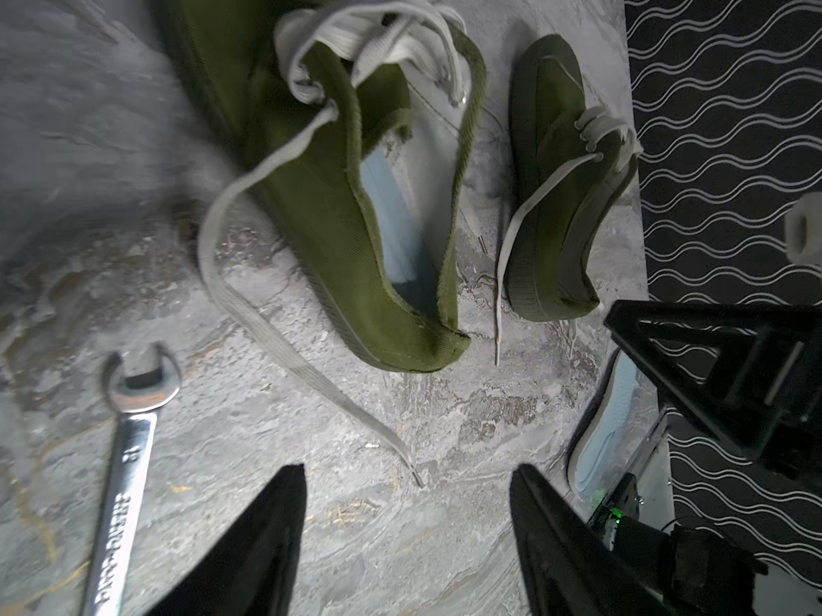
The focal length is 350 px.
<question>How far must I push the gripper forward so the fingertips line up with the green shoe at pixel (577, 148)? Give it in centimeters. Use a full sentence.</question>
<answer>The remaining forward travel before the fingers are even with the green shoe at pixel (577, 148) is 25.3 centimetres.</answer>
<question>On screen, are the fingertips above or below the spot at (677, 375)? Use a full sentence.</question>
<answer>The fingertips appear below the spot at (677, 375) in the image.</answer>
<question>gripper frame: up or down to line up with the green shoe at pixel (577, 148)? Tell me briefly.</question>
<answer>Go up.</answer>
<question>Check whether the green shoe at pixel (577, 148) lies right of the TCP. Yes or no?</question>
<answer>yes</answer>
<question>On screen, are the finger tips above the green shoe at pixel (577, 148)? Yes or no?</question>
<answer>No.</answer>
